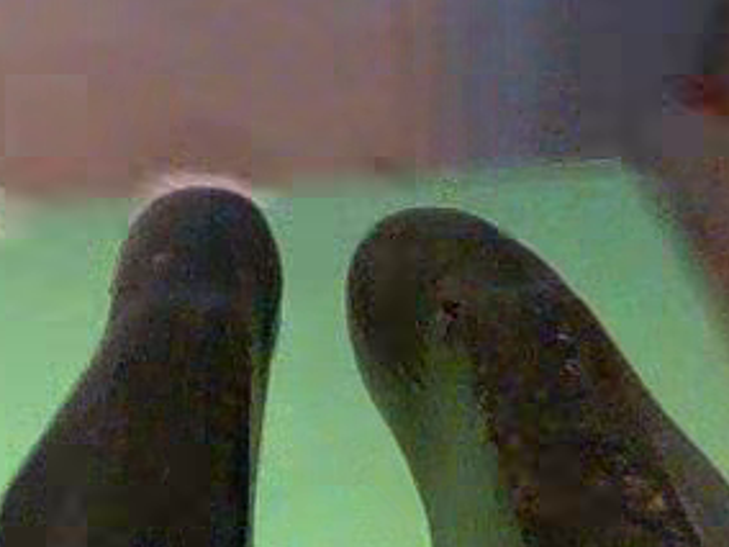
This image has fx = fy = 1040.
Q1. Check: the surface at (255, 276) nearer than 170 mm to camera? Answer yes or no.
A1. yes

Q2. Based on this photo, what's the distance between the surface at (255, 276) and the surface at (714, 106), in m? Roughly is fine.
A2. roughly 0.87 m

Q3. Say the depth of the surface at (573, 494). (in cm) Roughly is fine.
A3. roughly 6 cm

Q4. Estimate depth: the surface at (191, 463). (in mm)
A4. roughly 62 mm

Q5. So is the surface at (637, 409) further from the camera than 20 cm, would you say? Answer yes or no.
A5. no

